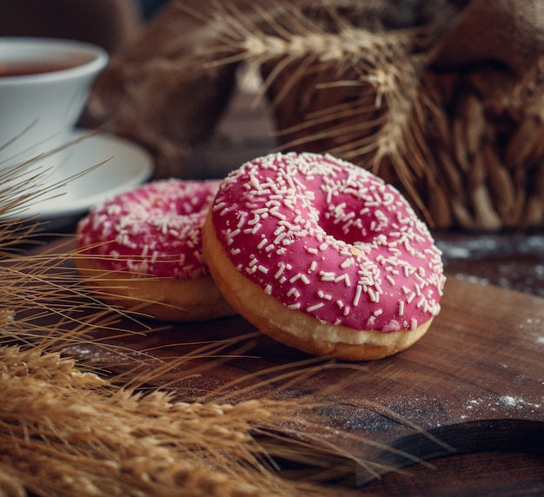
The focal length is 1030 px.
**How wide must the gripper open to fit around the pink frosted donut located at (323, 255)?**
~9.1 centimetres.

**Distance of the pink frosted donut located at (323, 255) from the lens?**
~37.3 centimetres.

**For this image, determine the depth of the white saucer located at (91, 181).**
~53.3 centimetres.

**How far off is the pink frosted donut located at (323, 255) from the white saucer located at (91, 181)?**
~19.8 centimetres.

